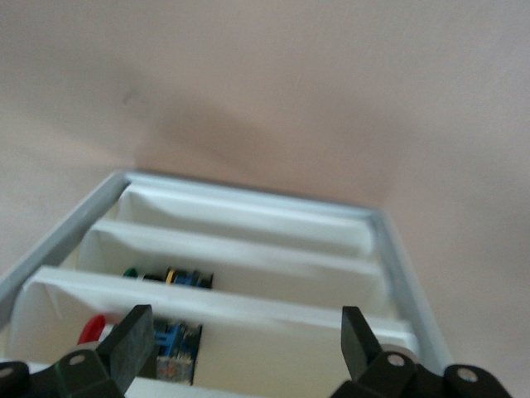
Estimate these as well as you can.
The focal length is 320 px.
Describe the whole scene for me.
A white container with a grey rim and several long compartments sits on a plain beige surface. Some small items with blue, black, red and green parts lie in two of the compartments. The dark fingers of a gripper reach in from the bottom of the view.
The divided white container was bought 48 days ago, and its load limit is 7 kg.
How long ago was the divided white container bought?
48 days ago
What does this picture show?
It shows a robot gripper's view of a white divided tray with a few small, colourful items in it, set on a beige surface.
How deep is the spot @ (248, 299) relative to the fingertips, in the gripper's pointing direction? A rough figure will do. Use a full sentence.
Ignoring sideways offset, the spot @ (248, 299) is ahead of the fingertips along the gripper's axis by 0.05 metres.
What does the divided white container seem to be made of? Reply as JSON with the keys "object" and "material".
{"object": "divided white container", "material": "plastic"}
